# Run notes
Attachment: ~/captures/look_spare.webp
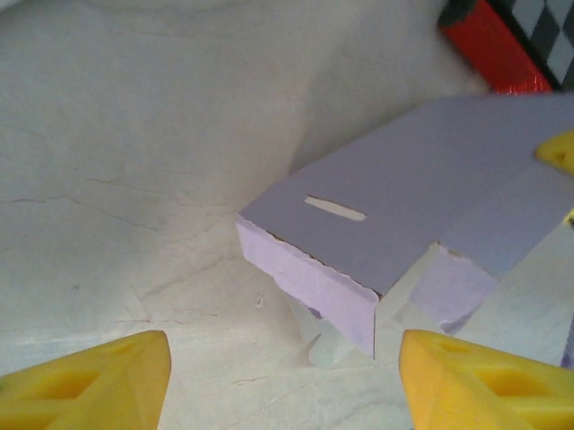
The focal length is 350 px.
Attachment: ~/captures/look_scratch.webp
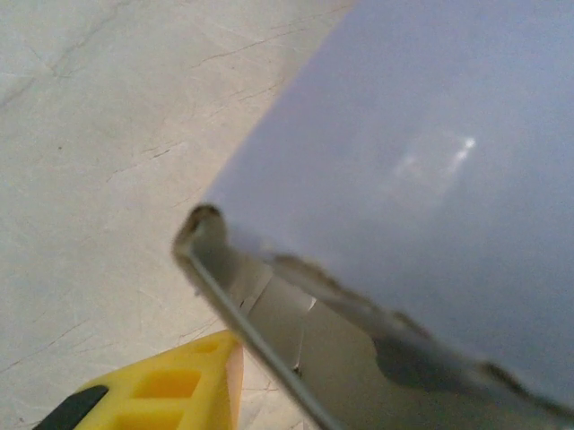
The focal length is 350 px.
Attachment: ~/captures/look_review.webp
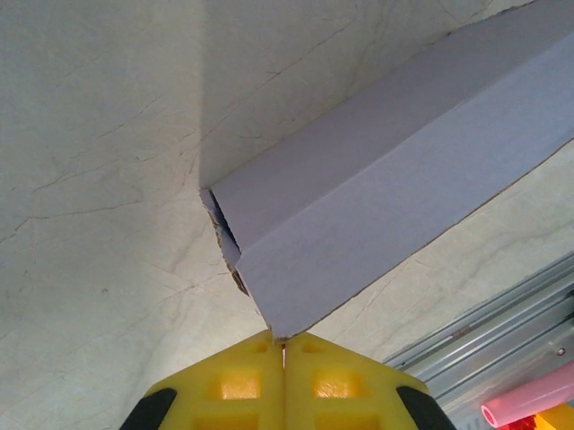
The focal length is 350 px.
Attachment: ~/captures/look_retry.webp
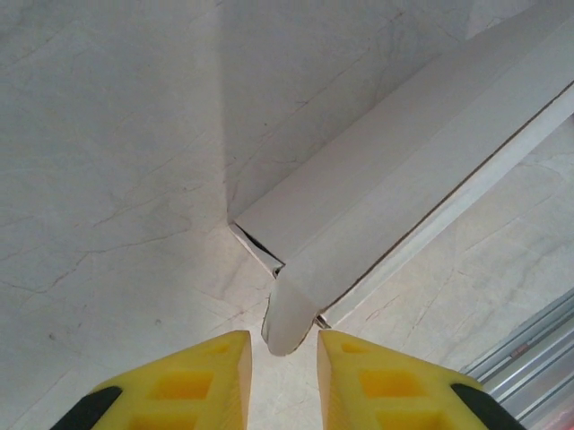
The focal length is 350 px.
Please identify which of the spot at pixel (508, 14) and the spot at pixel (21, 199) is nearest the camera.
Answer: The spot at pixel (21, 199).
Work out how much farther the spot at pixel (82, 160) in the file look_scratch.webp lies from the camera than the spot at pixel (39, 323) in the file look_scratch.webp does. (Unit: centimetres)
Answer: 2.6 cm.
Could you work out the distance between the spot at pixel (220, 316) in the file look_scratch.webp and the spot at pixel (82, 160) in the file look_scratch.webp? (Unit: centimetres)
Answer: 9.7 cm.
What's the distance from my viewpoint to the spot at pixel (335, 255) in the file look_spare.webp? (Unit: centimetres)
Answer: 16.2 cm.
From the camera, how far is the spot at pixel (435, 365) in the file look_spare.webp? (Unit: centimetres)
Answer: 7.4 cm.
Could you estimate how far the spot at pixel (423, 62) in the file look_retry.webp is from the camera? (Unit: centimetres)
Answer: 25.6 cm.
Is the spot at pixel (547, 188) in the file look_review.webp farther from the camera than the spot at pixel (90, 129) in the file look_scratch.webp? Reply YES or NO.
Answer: YES.
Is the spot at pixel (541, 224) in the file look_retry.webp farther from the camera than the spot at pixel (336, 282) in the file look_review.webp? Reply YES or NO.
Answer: YES.
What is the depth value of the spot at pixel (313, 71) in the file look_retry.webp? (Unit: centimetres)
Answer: 23.5 cm.
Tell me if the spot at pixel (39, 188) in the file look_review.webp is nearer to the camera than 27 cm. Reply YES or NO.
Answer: YES.
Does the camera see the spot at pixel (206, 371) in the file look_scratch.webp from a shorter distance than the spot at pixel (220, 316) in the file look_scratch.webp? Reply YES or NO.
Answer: YES.
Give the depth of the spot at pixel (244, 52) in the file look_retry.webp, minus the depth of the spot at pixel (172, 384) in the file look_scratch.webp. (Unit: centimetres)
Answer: 15.0 cm.
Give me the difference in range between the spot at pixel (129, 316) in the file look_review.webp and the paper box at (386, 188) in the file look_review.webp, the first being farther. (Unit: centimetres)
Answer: 13.9 cm.
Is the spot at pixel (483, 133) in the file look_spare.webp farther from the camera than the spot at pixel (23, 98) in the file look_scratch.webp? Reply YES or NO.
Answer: YES.
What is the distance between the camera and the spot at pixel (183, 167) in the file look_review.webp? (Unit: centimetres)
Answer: 21.4 cm.
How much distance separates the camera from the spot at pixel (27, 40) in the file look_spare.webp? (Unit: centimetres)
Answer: 19.8 cm.
